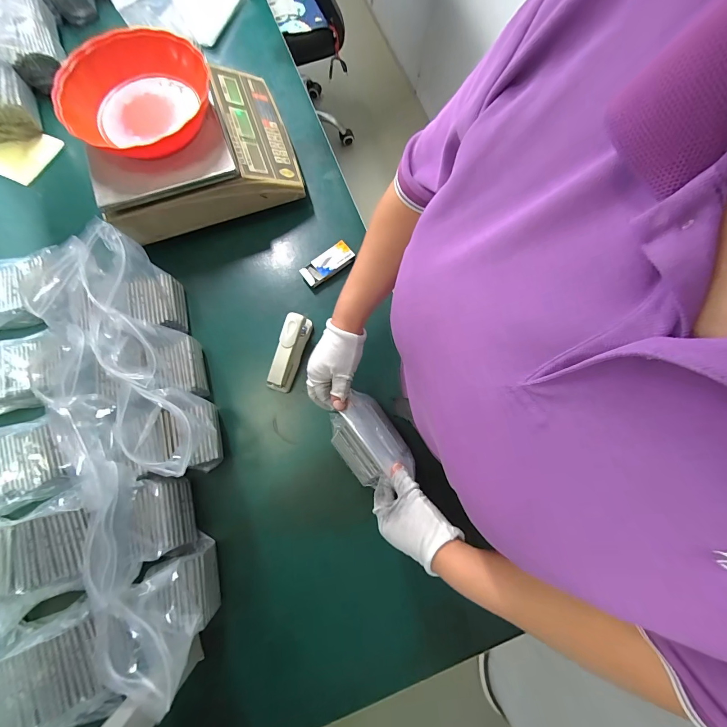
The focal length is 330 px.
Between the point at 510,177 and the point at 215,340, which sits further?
the point at 215,340

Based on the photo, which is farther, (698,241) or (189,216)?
(189,216)

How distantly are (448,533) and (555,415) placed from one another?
8.32 inches

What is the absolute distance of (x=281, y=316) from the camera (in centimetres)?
56.9

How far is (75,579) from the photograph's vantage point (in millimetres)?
412

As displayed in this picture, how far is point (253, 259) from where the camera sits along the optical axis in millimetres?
588

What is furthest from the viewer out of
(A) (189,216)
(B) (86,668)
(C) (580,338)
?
(A) (189,216)

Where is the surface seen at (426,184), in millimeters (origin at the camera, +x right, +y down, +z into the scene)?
(60, -169, 315)

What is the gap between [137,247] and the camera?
466 mm

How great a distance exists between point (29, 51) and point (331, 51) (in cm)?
84.6

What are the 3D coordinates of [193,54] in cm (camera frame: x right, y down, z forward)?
(-24.6, -44.8, 48.2)

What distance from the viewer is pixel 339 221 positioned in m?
0.587

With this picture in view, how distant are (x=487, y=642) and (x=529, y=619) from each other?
0.707 feet

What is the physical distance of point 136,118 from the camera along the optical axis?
0.502 m

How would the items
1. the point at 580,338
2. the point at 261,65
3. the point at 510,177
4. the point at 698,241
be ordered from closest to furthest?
the point at 698,241
the point at 580,338
the point at 510,177
the point at 261,65

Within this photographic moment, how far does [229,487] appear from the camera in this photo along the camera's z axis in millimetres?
506

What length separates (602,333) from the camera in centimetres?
16.7

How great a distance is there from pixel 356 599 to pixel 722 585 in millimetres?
440

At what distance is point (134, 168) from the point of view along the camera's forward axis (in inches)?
19.67

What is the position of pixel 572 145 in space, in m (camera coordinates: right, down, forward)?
(0.107, -0.112, 0.171)

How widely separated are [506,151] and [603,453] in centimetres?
17.9

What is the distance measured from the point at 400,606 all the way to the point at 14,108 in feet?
3.465

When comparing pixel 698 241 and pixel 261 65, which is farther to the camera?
pixel 261 65
